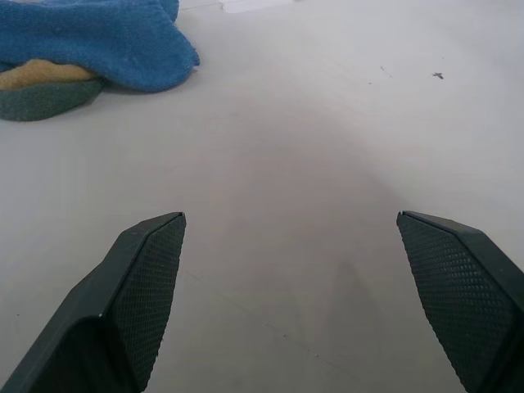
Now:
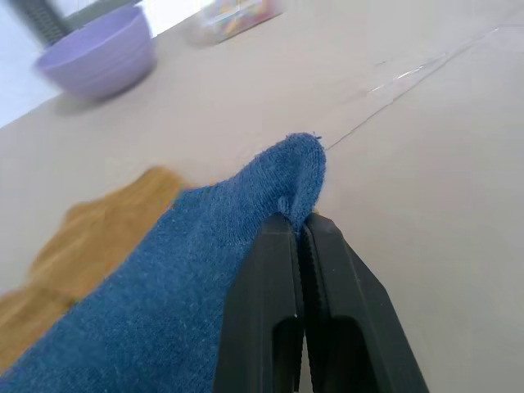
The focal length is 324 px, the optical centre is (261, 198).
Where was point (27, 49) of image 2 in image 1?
out of view
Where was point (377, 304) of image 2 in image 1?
on the gripper
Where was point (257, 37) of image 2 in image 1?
out of view
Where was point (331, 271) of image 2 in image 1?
on the gripper
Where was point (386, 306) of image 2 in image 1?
on the gripper
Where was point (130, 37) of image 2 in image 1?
out of view
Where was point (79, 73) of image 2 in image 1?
out of view
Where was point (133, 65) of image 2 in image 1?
out of view
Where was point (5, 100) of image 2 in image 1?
out of view
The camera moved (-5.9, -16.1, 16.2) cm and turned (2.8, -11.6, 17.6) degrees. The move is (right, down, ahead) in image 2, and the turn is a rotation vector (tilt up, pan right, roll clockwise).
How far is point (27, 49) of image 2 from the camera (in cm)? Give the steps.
Match in image 1: out of view, so can't triangulate
Depth: about 45.5 cm
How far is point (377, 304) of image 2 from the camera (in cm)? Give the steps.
Match in image 1: it moves with the camera, so can't triangulate
Depth: about 6.2 cm
